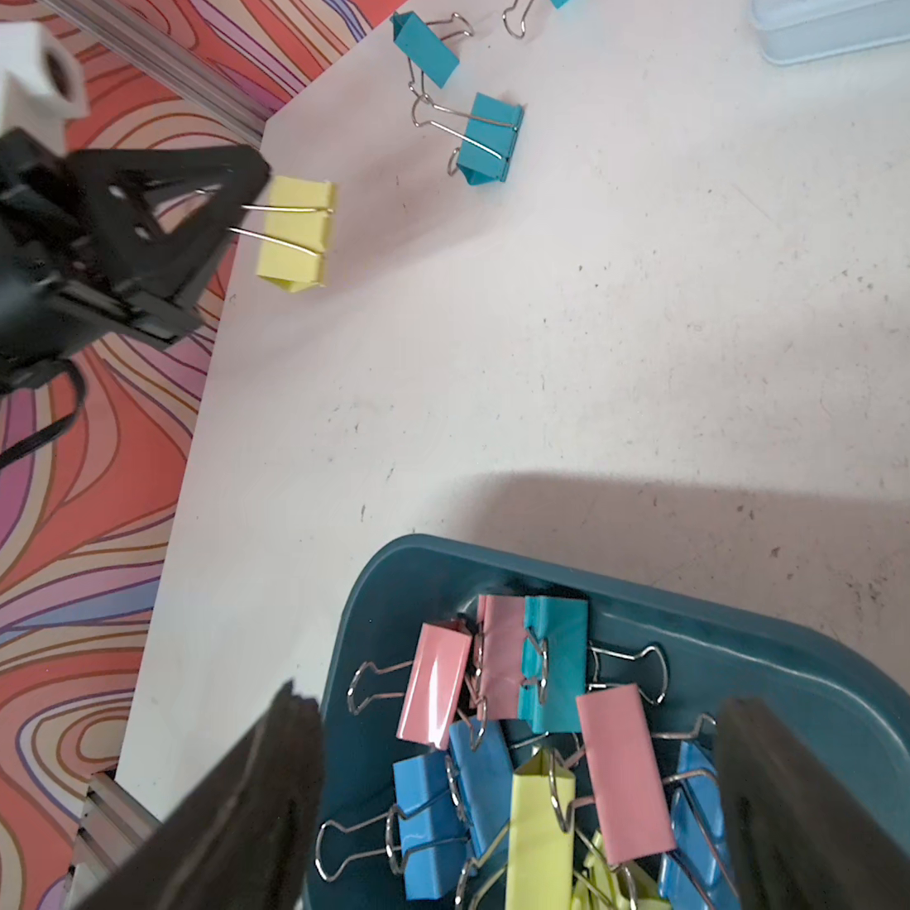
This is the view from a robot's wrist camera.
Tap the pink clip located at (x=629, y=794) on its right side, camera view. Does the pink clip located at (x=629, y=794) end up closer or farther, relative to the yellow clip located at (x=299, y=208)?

closer

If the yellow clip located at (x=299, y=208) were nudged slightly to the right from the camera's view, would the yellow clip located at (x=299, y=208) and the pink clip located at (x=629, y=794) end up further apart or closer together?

closer together

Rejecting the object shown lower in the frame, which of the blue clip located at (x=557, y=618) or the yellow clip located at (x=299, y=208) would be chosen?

the yellow clip

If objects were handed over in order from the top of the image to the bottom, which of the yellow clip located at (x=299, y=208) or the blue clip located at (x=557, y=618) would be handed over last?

the blue clip

